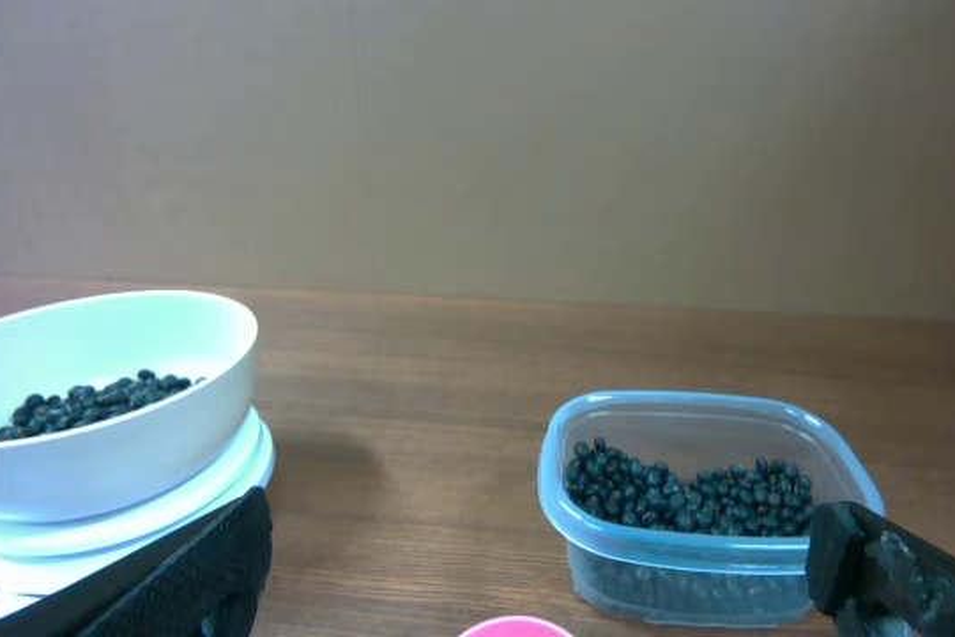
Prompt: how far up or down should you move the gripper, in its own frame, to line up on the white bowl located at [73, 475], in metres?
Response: down 0.099

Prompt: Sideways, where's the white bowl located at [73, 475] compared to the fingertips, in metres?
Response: left 0.214

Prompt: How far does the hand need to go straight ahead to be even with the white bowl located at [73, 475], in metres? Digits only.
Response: 0.129

